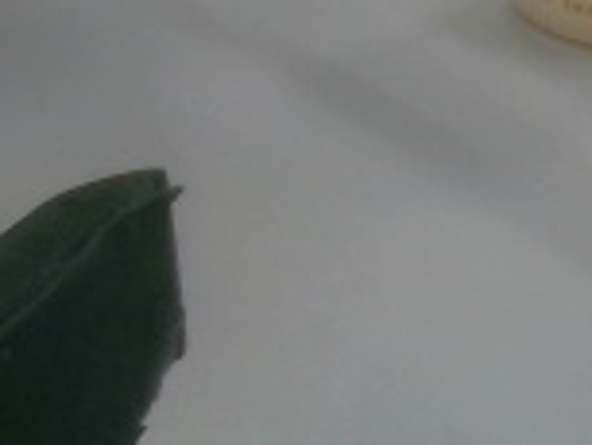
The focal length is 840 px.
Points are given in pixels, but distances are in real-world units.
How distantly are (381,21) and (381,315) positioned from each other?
0.167 m

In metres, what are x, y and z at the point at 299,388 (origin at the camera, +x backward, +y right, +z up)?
(-0.208, 0.002, -0.039)

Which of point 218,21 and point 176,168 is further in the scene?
point 218,21

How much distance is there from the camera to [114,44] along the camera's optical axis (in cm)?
35.4

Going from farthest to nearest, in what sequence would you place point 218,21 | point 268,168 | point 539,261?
point 218,21 → point 268,168 → point 539,261

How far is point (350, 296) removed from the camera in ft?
0.750

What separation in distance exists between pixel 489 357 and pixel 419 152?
0.289ft

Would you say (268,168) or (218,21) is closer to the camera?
(268,168)

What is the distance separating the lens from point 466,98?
0.969ft

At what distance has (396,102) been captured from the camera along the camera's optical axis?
0.977ft

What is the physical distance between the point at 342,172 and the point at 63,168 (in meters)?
0.090

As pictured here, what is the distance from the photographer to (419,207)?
0.828 ft

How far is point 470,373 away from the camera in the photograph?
0.202 meters

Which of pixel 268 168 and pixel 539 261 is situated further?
pixel 268 168

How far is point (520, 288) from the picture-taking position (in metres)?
0.220

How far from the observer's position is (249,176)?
27.5 cm

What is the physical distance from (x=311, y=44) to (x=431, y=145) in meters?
0.086

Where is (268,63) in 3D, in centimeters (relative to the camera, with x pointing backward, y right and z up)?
(-32.9, -0.9, 6.1)

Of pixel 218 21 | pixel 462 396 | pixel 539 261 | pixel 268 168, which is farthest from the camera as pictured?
pixel 218 21

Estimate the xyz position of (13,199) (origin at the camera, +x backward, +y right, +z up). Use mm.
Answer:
(-281, -83, 8)

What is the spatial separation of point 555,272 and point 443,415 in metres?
0.055

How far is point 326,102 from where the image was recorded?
30.3 centimetres

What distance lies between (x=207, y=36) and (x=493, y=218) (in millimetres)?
162
